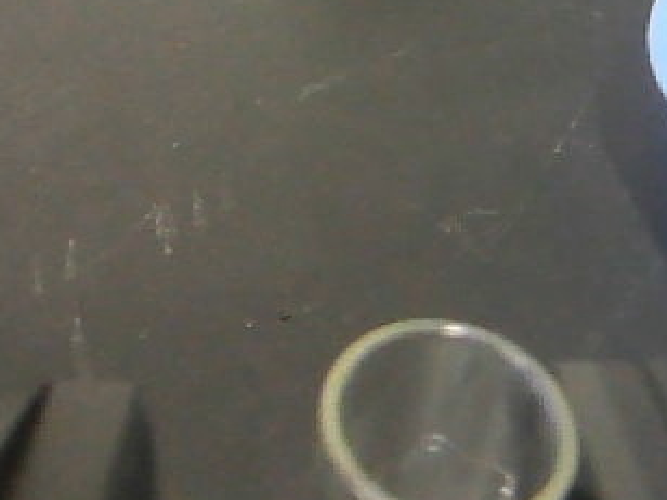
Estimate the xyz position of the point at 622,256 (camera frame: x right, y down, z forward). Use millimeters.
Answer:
(66, 1, 244)

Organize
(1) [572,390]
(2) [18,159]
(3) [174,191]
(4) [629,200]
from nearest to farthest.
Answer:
(1) [572,390], (4) [629,200], (3) [174,191], (2) [18,159]

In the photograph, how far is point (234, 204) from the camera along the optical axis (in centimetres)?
29.4

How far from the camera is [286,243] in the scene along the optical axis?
281 millimetres

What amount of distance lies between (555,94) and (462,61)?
3.0cm

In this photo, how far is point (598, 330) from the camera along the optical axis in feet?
0.78

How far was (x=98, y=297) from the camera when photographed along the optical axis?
0.969ft

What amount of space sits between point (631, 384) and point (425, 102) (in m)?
0.19

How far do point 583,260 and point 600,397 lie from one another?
0.475ft

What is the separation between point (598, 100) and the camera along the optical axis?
0.876 ft

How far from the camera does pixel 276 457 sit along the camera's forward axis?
25.2 cm

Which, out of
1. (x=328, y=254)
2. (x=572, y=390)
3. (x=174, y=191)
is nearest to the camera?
(x=572, y=390)

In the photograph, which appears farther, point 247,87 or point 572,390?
point 247,87

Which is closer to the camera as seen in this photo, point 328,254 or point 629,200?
point 629,200

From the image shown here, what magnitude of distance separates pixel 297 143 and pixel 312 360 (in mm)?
67

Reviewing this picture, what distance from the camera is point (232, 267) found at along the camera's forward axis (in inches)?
11.18

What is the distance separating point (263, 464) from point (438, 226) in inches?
2.82

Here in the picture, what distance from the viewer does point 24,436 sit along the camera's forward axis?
0.346ft

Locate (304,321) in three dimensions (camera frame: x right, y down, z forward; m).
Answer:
(-0.007, 0.018, 0.267)

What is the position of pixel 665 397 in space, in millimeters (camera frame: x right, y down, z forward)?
(33, 15, 106)

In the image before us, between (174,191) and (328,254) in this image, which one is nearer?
(328,254)

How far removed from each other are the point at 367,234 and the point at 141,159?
0.08 meters

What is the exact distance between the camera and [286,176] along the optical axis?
292 millimetres
